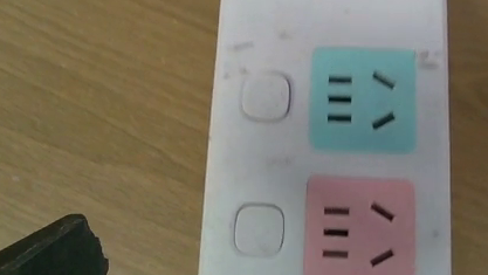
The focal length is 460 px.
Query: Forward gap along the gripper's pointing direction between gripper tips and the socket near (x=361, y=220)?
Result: Around 4 cm
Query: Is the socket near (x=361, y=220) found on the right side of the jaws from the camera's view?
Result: Yes
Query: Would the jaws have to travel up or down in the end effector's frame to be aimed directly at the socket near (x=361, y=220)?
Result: Down
